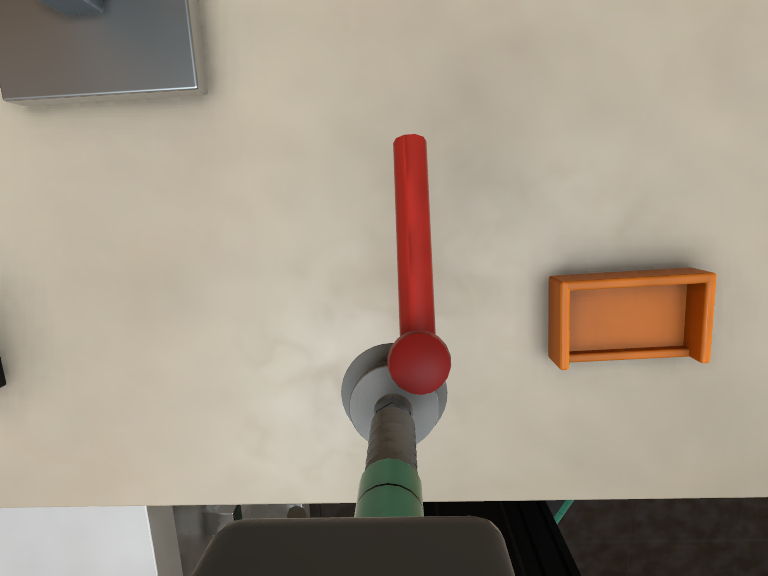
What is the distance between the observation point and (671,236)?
0.904 ft

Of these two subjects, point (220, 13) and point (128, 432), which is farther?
point (128, 432)

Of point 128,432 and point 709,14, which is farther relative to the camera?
point 128,432

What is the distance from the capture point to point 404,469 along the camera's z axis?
12.1cm

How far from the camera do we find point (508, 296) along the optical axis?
28.7 cm

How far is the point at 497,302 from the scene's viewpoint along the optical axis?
0.288 meters

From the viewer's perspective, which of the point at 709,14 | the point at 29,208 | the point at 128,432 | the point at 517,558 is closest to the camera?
the point at 709,14

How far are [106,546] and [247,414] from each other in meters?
0.375

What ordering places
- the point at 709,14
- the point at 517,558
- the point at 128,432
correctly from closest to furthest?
the point at 709,14 < the point at 128,432 < the point at 517,558

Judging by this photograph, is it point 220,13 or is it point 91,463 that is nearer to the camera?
point 220,13

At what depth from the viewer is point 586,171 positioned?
0.270 meters

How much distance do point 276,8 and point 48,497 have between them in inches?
15.00

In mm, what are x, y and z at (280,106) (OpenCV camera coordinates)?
(-64, -111, 270)

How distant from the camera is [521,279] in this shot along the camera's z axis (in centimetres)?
28.5

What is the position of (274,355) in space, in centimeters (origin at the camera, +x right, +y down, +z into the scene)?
(-7.5, 4.6, 30.2)

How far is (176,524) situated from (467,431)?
0.506 metres

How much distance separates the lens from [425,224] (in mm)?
174

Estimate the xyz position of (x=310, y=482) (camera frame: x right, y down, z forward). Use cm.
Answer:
(-5.3, 14.1, 32.0)

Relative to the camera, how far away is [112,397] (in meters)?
0.313

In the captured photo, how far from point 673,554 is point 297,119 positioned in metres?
1.605

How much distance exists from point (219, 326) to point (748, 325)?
348 mm

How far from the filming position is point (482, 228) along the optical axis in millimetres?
279

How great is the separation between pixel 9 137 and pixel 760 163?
46.7 centimetres
